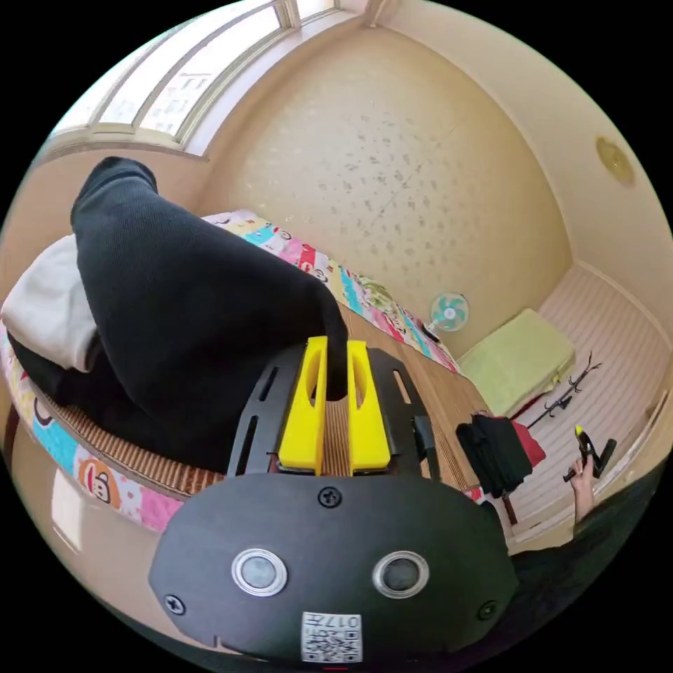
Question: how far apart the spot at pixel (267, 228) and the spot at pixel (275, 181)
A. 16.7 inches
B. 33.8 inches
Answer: A

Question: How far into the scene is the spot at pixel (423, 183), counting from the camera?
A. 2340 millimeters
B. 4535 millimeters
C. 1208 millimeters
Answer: C

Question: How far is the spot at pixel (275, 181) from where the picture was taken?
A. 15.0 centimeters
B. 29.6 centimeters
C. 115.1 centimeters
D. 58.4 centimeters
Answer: C

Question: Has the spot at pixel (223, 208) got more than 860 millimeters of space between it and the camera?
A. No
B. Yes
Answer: B

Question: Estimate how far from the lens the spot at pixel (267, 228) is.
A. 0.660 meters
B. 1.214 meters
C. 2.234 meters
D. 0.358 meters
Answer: B

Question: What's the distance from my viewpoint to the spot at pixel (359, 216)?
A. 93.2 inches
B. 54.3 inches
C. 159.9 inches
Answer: B

